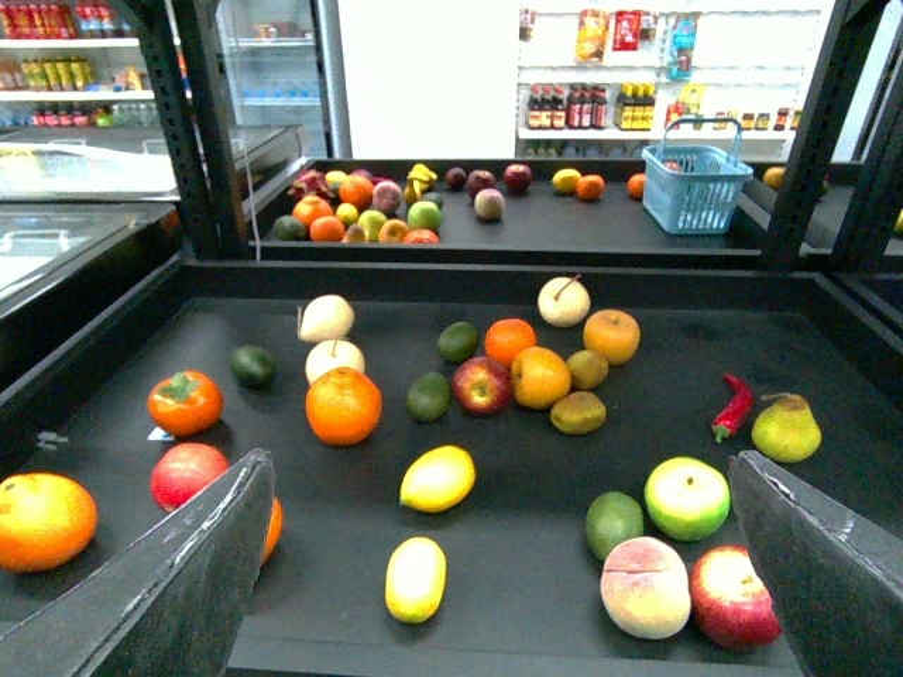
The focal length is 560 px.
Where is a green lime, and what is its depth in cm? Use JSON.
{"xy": [614, 525], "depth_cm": 55.8}
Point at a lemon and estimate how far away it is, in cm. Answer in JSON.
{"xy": [436, 478], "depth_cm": 60.8}
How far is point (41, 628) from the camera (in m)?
0.061
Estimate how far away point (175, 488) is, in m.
0.575
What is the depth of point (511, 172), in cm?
167.7
